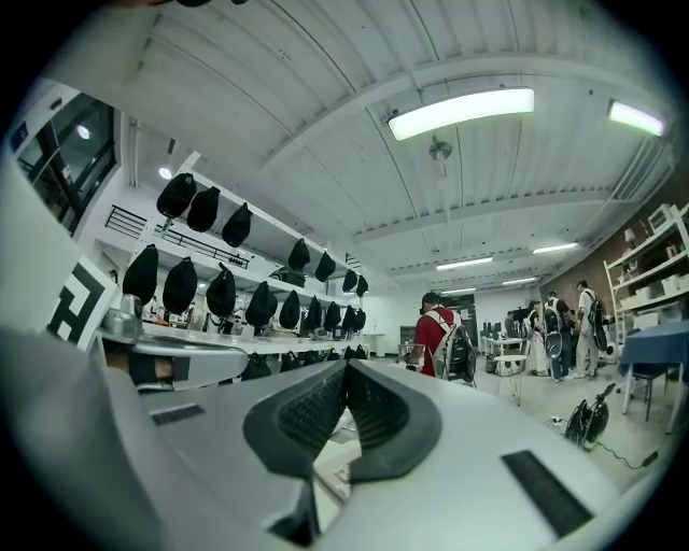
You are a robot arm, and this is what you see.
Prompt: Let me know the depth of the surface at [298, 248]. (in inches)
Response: Its depth is about 44.3 inches.

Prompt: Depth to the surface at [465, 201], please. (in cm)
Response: 190.0 centimetres, roughly.

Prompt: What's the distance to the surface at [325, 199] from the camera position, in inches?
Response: Estimated at 84.4 inches.

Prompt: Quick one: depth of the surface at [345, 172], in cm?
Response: Maybe 171.3 centimetres.

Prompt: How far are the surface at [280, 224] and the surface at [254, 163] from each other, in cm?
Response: Estimated: 117.9 centimetres.

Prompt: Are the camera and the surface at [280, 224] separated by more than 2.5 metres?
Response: No

